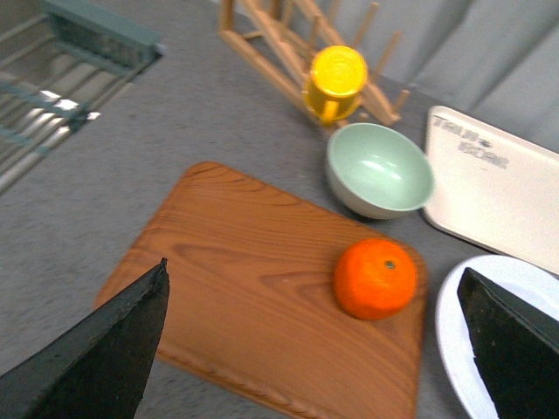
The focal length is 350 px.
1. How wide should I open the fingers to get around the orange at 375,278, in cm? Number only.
7.9
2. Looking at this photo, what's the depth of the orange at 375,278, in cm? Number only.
30.5
